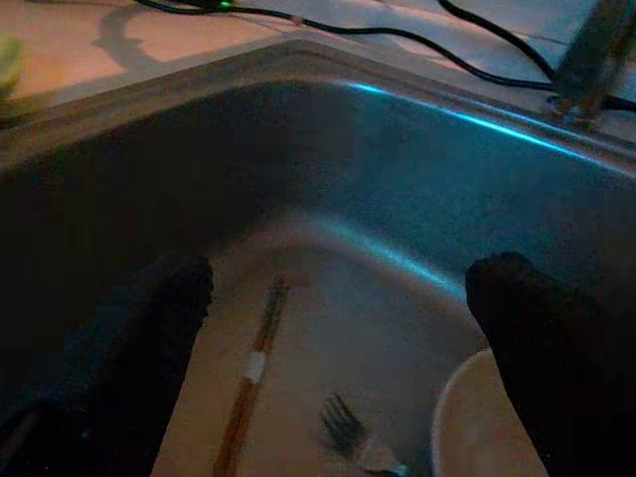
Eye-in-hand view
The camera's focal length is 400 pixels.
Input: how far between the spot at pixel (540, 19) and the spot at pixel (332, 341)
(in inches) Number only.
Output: 13.2
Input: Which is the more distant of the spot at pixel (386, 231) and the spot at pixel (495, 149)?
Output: spot at pixel (386, 231)
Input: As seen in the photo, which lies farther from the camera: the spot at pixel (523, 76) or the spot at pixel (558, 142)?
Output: spot at pixel (523, 76)
